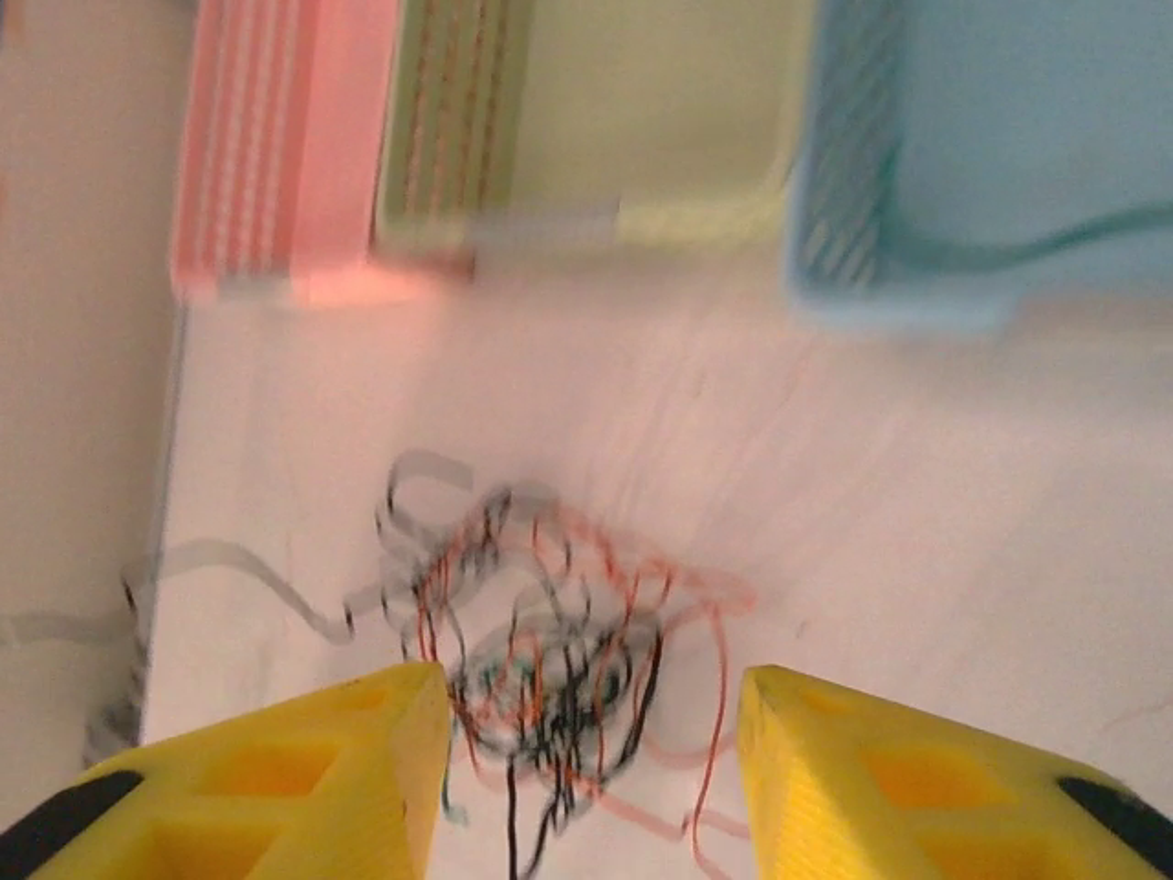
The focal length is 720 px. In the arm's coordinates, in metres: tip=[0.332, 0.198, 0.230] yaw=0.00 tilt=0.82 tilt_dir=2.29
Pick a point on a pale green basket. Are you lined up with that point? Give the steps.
Pale green basket: pixel (556, 123)
Where the gripper would land if it went straight down: (924, 585)
Error right in the picture ≈ -0.168 m
Error up in the picture ≈ 0.234 m
Picture right, in the arm's axes = (cos(yaw), sin(yaw)) = (cos(0.00), sin(0.00)) = (1.000, 0.000)
Picture up, in the arm's axes = (-sin(yaw), cos(yaw)) = (0.000, 1.000)
Move = error right × picture right + error up × picture up = -0.168 × (1.000, 0.000) + 0.234 × (0.000, 1.000) = (-0.168, 0.234) m
New position = tip + move = (0.332, 0.198) + (-0.168, 0.234) = (0.164, 0.432) m
Distance to move = √((-0.168)² + 0.234²) = 0.288 m
Lined up (within 0.02 m)? 0.288 ≥ 0.02, so no
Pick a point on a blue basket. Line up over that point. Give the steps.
Blue basket: pixel (983, 165)
Where the gripper would land if it went straight down: (924, 585)
Error right in the picture ≈ 0.028 m
Error up in the picture ≈ 0.152 m
Picture right, in the arm's axes = (cos(yaw), sin(yaw)) = (cos(0.00), sin(0.00)) = (1.000, 0.000)
Picture up, in the arm's axes = (-sin(yaw), cos(yaw)) = (0.000, 1.000)
Move = error right × picture right + error up × picture up = 0.028 × (1.000, 0.000) + 0.152 × (0.000, 1.000) = (0.028, 0.152) m
New position = tip + move = (0.332, 0.198) + (0.028, 0.152) = (0.360, 0.350) m
Distance to move = √(0.028² + 0.152²) = 0.155 m
Lined up already (within 0.02 m)? 0.155 ≥ 0.02, so no
